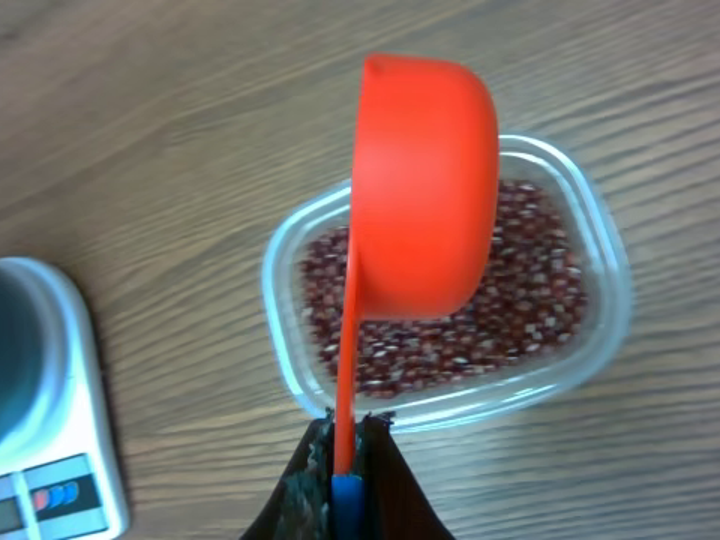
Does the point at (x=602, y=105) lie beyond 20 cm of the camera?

Yes.

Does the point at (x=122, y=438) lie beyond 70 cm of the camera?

No.

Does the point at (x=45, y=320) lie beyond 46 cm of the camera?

No.

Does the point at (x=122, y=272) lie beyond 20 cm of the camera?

Yes.

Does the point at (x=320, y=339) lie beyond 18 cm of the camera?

Yes.

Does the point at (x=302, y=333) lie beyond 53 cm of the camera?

No.

